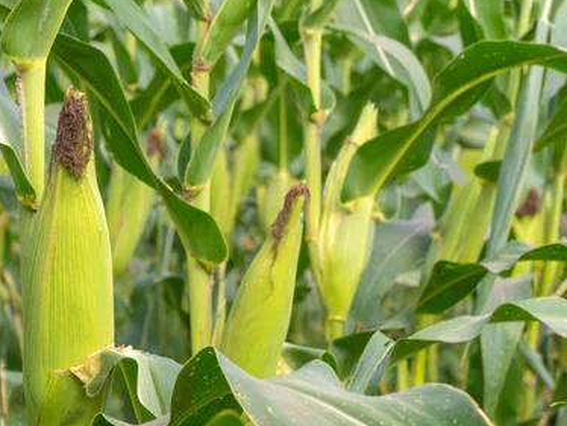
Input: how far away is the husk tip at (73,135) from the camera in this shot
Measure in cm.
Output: around 92.1 cm
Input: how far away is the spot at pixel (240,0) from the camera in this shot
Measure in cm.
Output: around 112.1 cm
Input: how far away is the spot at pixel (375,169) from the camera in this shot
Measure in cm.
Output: around 130.8 cm
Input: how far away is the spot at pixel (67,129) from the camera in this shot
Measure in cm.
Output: around 92.0 cm
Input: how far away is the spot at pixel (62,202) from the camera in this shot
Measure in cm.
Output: around 93.0 cm
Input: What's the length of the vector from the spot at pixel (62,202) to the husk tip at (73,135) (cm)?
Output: around 4.3 cm
